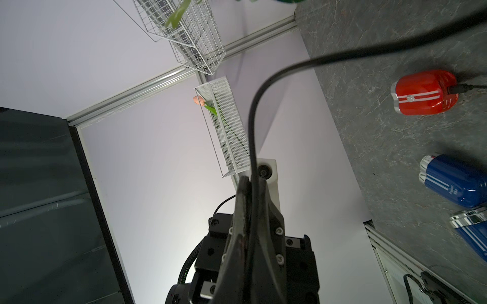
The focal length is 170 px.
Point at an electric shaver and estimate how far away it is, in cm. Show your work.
Pixel: (423, 92)
Opposite edges: (422, 71), (430, 114)
Size in the image = sqrt((430 - 422)^2 + (114 - 71)^2) = 44 px
Real size ≈ 5.5 cm
Distance from the camera = focal length * real size / size in the image = 170 * 5.5 / 44 = 21.2 cm
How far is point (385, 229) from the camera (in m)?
0.492
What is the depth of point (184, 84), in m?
0.673
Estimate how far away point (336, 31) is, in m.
0.398
